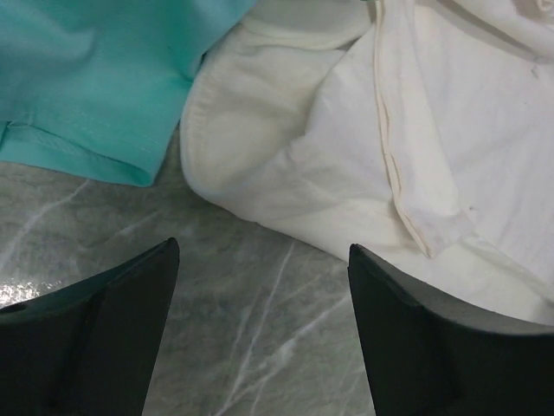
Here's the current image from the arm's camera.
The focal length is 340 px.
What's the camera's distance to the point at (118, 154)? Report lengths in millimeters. 162 millimeters
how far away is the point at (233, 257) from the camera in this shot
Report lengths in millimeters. 206 millimeters
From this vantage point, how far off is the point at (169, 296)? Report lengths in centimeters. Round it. 14 centimeters
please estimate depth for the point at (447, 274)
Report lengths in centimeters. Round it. 30 centimeters
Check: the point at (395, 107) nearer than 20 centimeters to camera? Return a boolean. False
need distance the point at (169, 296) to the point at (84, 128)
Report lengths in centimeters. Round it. 9 centimeters
